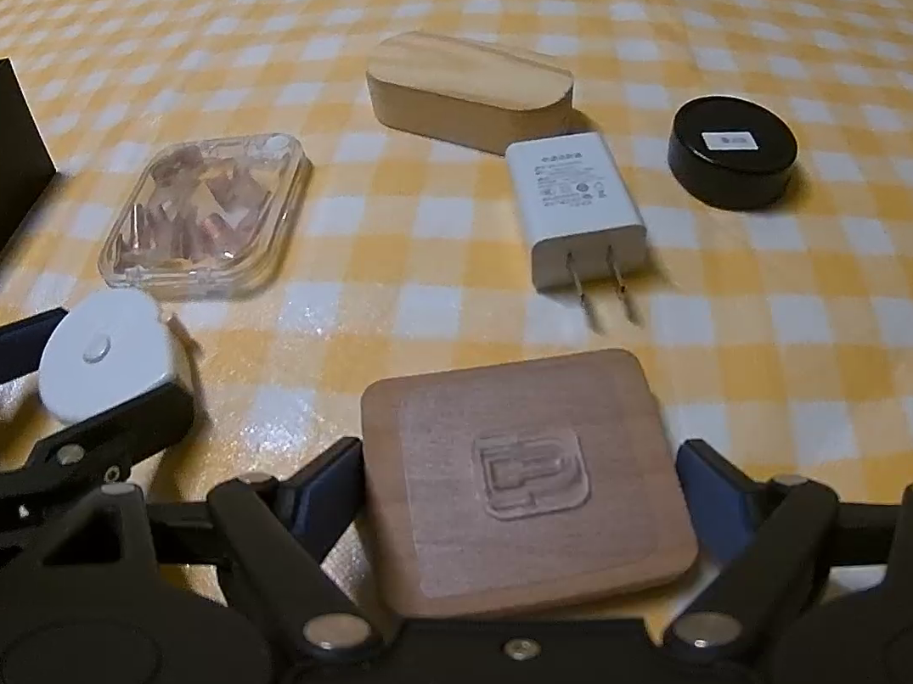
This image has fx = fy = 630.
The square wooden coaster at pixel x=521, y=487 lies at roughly 5 inches from the camera.
